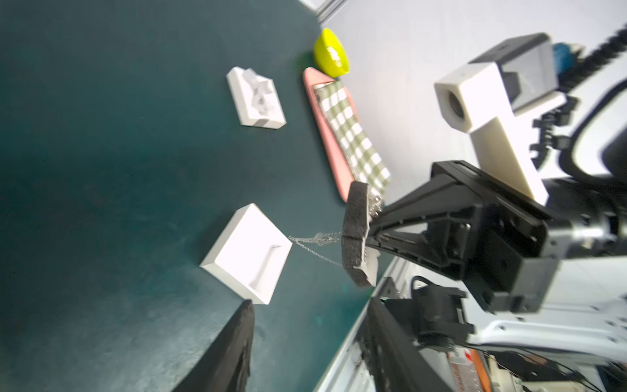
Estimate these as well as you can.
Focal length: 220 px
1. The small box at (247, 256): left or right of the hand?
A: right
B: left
B
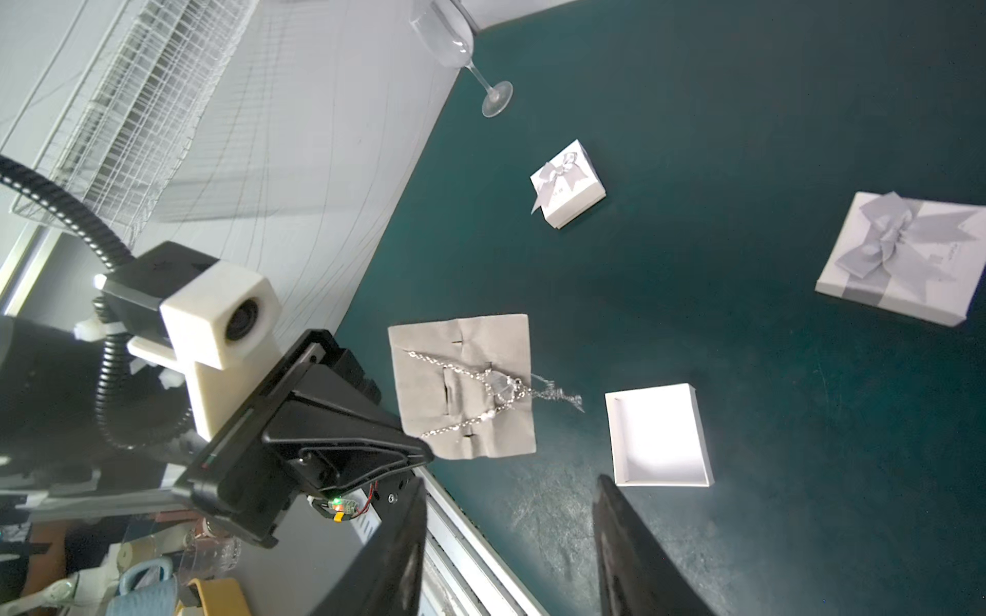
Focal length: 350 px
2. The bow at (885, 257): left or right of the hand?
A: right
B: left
A
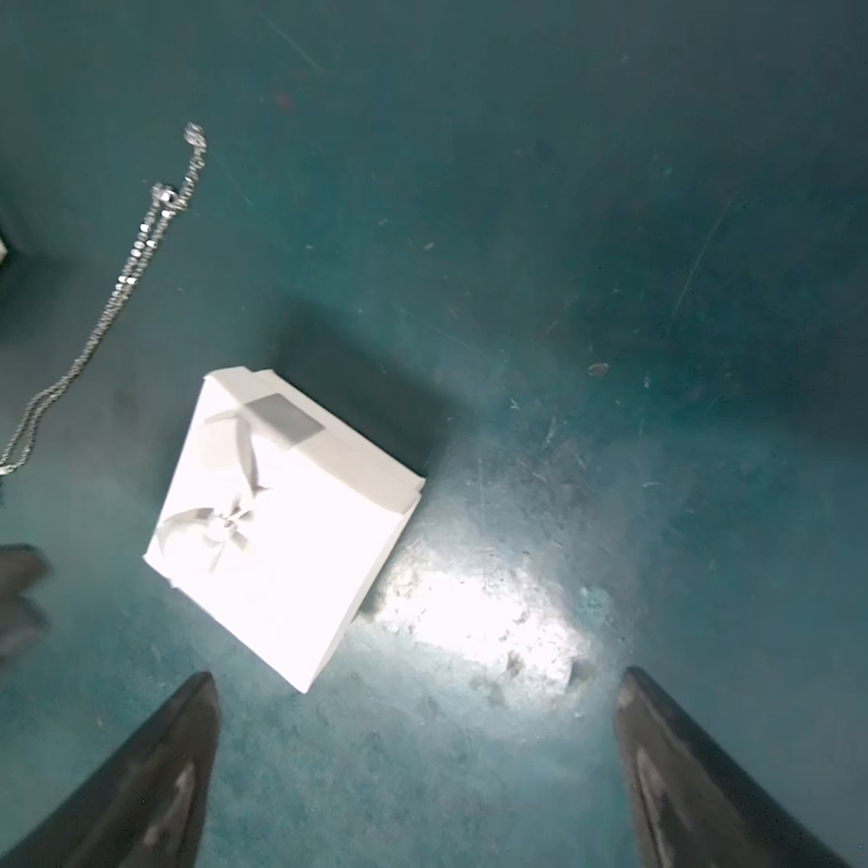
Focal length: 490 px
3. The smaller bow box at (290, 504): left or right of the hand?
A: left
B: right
A
